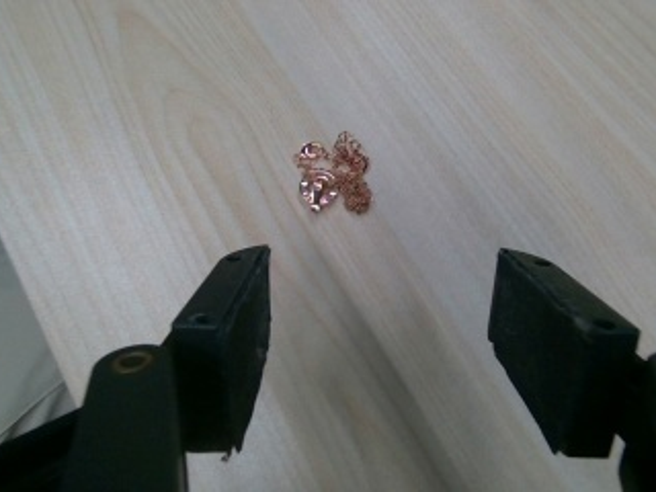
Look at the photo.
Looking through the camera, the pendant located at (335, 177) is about 5.7in away.
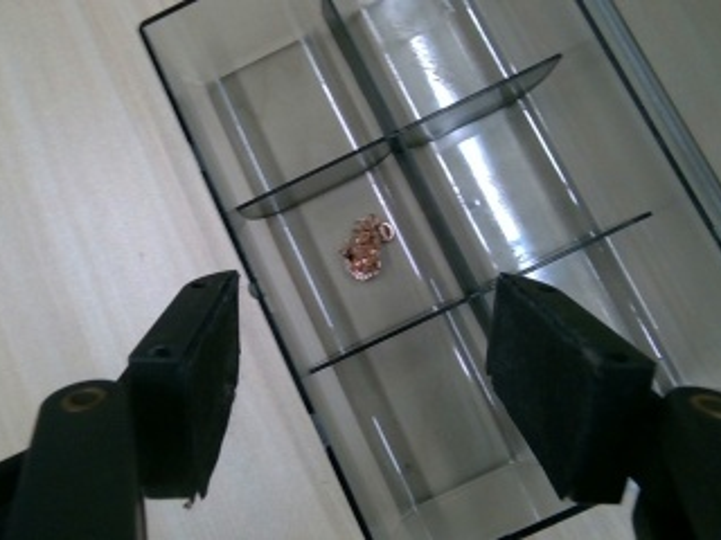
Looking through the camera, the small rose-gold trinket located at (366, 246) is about 7.3in away.
